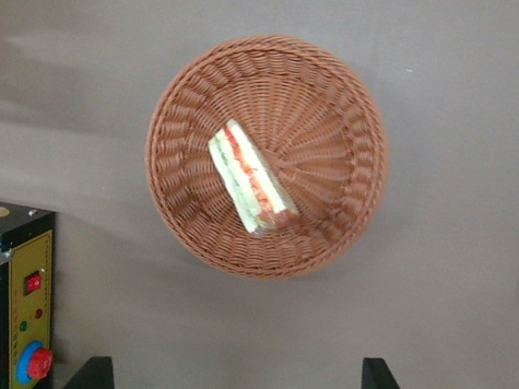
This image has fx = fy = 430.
| gripper translation to the round reddish-brown basket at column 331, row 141 | right: 3.5 inches / up: 3.9 inches / forward: 15.8 inches |
| Wrist-cam up/down from the tool axis toward the sandwich | up |
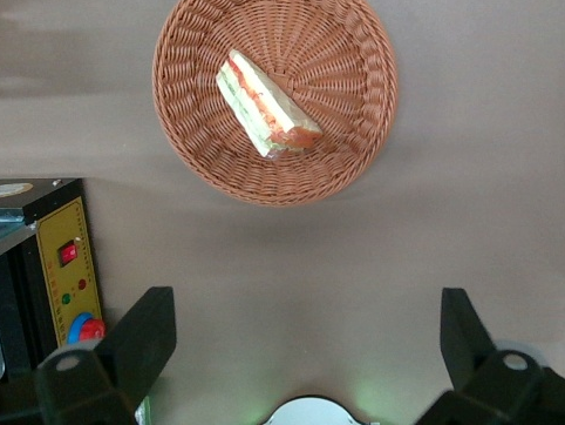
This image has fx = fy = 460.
| gripper translation to the sandwich | left: 2.8 inches / up: 1.6 inches / forward: 13.6 inches |
